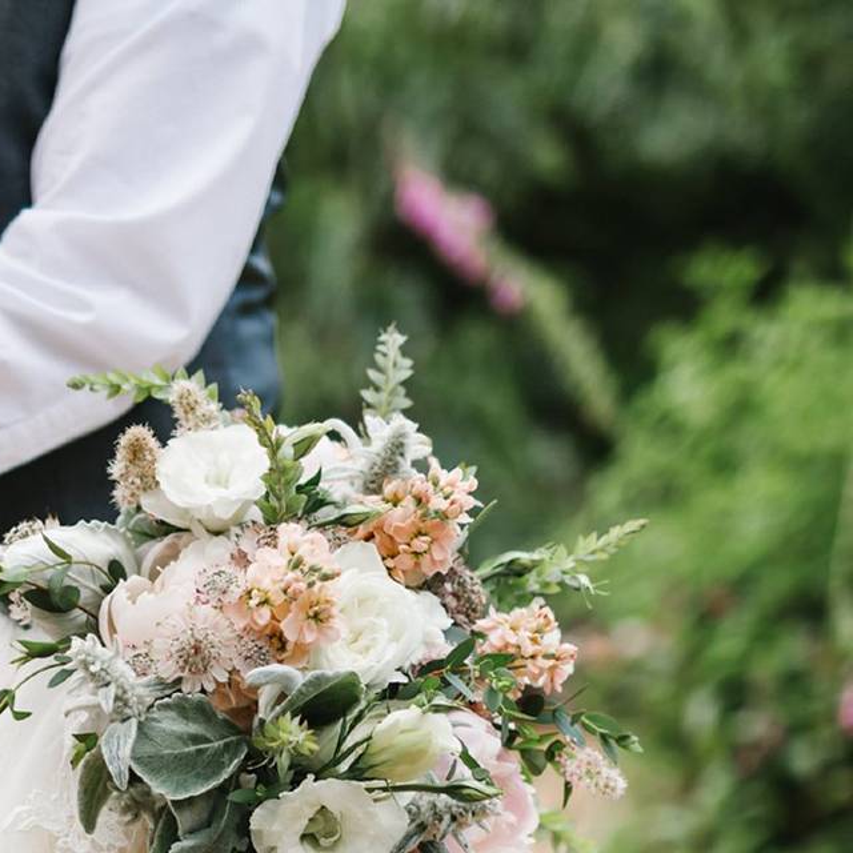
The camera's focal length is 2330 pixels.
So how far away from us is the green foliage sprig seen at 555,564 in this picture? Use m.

around 1.101 m

